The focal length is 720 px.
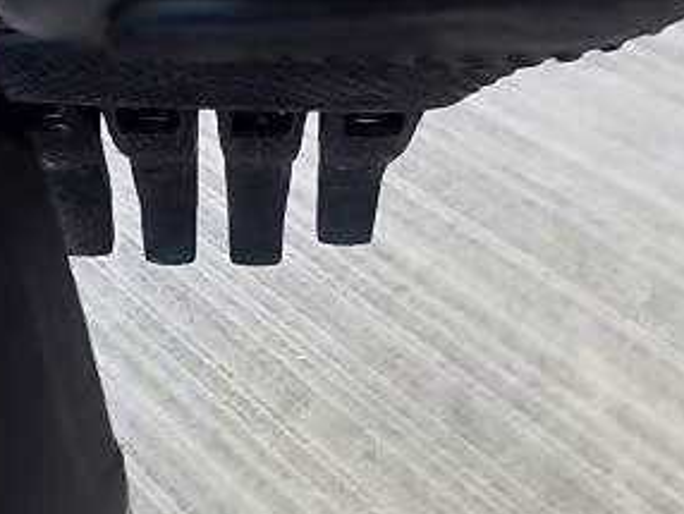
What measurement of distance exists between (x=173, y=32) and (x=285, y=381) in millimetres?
592

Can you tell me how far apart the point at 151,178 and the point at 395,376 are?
0.51m

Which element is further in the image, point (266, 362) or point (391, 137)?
point (266, 362)

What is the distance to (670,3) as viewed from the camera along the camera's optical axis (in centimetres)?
6.8

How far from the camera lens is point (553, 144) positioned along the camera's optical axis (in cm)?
67.1

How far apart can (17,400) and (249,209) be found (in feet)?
0.30

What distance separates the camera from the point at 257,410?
0.64m

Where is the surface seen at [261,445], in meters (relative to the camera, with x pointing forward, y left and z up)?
(0.626, 0.071, -0.160)

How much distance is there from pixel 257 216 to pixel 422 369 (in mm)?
488

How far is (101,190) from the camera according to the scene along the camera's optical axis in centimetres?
13.6

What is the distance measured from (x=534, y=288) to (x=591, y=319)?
4.8 centimetres

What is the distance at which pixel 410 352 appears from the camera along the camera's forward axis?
2.080ft

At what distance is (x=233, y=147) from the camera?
0.13m

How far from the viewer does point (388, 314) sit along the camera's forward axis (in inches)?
25.41

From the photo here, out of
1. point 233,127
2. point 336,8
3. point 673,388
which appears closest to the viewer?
point 336,8

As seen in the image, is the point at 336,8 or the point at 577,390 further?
the point at 577,390

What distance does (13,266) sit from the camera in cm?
6.5

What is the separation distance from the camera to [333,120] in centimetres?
12.8

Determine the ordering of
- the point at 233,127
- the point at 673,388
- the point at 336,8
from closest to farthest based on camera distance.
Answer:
the point at 336,8, the point at 233,127, the point at 673,388

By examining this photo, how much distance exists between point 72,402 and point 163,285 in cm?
61.9

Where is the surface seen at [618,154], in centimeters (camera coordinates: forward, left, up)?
(66.1, -23.4, 9.1)

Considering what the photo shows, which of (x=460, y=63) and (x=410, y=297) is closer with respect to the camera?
(x=460, y=63)

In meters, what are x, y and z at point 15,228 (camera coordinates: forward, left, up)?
(0.066, 0.032, 0.003)
